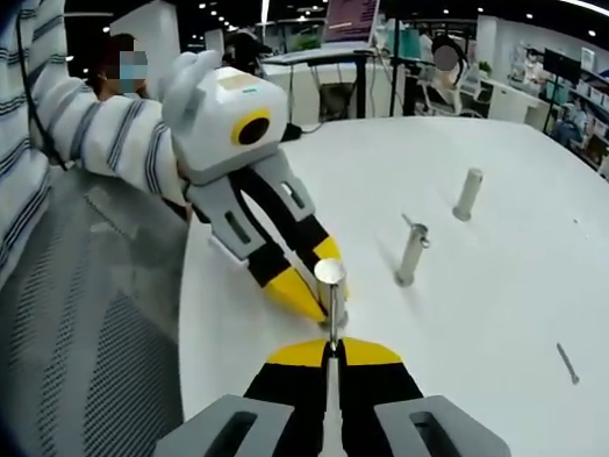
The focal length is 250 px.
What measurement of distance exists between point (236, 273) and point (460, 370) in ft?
0.718

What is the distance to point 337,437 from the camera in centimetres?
11.8

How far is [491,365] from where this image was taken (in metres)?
0.131

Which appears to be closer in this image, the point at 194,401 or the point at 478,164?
the point at 194,401

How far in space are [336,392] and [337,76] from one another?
202.0cm

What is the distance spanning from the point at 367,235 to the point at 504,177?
0.319 metres

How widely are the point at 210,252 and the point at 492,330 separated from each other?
29.2 cm

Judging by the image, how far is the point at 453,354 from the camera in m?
0.149

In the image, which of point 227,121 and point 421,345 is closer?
point 227,121

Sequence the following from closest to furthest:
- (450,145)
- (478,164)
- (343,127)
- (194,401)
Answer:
(194,401), (478,164), (450,145), (343,127)

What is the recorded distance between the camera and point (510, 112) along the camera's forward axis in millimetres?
2032

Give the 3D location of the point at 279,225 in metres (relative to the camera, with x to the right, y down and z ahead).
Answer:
(-0.020, -0.003, 0.196)

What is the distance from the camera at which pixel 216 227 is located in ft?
0.507

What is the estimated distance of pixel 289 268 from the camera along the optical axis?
161 mm

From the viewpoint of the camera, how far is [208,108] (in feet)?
0.356

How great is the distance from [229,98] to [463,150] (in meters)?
0.478

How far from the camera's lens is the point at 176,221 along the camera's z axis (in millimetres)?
287

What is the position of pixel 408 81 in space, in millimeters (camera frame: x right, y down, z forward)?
(983, -1448, 1948)

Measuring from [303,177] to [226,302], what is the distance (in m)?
0.217

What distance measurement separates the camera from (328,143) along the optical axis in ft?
1.463

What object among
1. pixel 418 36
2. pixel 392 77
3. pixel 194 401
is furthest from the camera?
pixel 392 77

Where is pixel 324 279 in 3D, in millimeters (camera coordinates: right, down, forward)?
(12, 30, 144)
